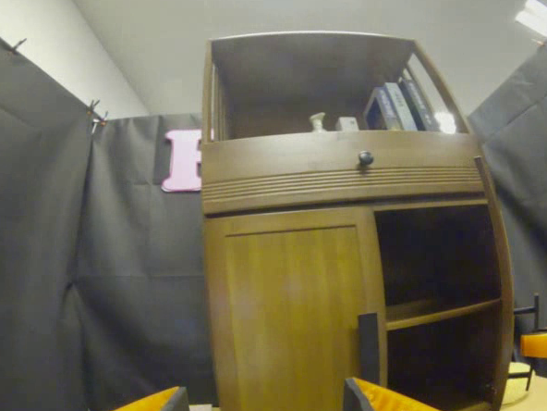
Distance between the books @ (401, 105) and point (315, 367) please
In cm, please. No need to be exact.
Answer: 66 centimeters
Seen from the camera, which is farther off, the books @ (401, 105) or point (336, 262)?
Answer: The books @ (401, 105)
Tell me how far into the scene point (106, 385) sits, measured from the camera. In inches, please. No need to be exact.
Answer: 28 inches
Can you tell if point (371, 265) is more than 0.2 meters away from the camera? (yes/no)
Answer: Yes
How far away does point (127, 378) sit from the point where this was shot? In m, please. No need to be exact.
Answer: 0.72 meters
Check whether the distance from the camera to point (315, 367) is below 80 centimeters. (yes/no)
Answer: Yes
